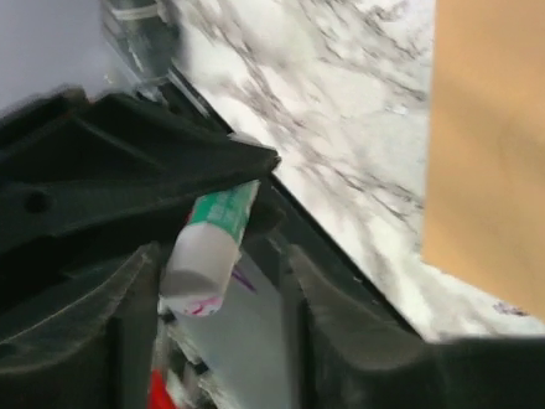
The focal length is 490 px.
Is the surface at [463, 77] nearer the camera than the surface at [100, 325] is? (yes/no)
No.
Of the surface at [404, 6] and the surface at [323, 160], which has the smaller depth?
The surface at [404, 6].
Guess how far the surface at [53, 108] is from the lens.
18.9 cm.
